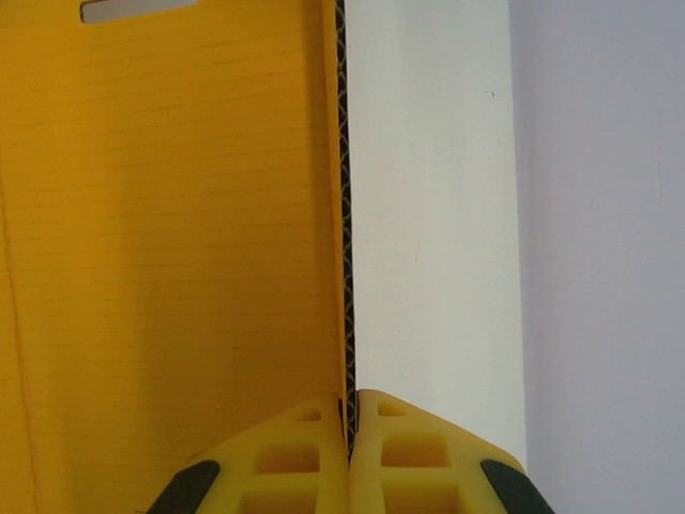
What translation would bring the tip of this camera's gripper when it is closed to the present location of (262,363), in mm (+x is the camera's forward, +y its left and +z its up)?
(1, 20, 11)

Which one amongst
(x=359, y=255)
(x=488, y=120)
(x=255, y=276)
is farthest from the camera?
(x=488, y=120)

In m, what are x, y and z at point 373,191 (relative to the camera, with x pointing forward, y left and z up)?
(0.253, -0.017, 0.039)

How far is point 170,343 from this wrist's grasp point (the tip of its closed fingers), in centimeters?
4.4

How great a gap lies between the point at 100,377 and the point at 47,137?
57 mm

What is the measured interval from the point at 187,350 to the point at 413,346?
213 millimetres

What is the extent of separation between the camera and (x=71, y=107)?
3.71 inches

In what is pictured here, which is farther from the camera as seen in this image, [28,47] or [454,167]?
[454,167]

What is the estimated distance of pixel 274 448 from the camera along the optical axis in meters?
0.07

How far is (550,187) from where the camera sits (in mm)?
439

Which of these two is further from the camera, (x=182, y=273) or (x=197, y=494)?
(x=182, y=273)

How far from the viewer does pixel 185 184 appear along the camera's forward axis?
9.3 cm

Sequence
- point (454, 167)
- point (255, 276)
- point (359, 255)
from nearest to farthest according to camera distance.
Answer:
point (255, 276), point (359, 255), point (454, 167)

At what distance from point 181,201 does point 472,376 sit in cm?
32.3

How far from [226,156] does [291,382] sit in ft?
0.17

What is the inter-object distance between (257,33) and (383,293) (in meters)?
0.19

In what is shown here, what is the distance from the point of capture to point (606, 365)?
42.6 cm

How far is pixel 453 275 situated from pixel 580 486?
12.62 inches

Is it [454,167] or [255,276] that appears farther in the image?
[454,167]

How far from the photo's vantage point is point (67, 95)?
3.71 inches

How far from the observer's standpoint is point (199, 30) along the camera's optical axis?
0.09 metres

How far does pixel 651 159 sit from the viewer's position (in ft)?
1.25

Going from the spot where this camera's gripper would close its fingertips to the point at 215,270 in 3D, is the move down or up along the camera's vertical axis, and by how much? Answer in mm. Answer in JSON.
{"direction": "up", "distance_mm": 32}

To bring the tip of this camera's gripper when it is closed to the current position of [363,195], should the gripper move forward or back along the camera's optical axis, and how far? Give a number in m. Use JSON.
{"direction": "forward", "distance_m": 0.152}

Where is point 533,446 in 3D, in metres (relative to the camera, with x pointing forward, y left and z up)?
(0.484, -0.220, -0.221)

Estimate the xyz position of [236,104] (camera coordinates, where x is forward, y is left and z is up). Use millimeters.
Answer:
(90, 24, 33)

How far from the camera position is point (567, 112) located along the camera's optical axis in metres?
0.42
